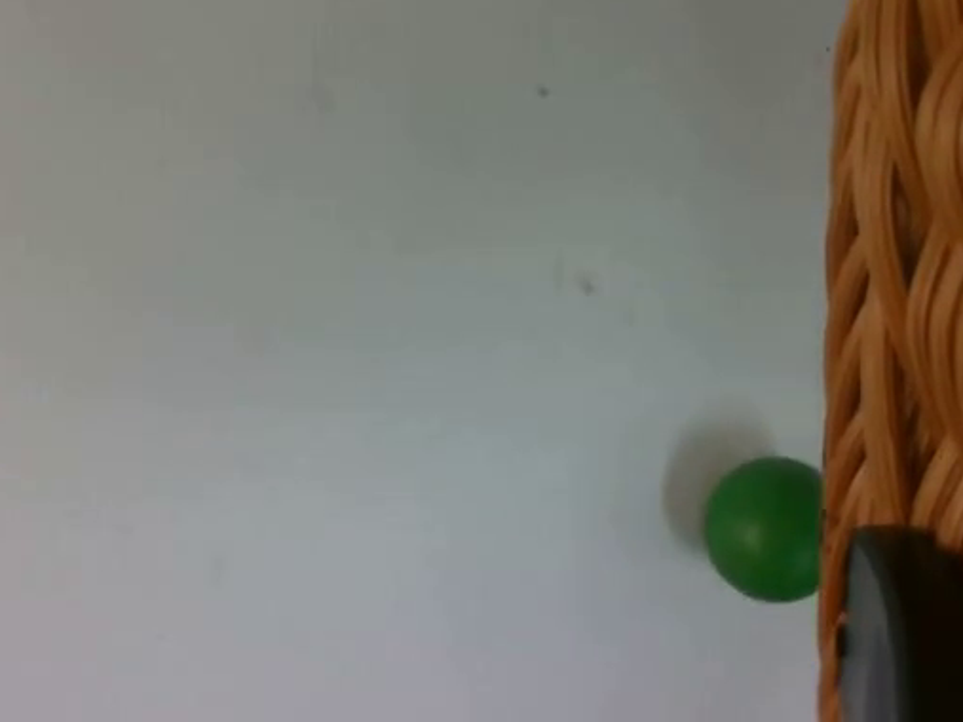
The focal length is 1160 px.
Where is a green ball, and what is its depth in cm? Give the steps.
Pixel: (762, 512)
Edges: (763, 458), (763, 599)
Size in pixels = 599 - 458 = 141 px
True size ≈ 4.2 cm
Depth = focal length · true size / size in pixels = 1160 · 4.2 / 141 = 34.6 cm
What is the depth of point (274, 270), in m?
0.31
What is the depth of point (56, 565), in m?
0.29
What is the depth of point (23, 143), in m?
0.28
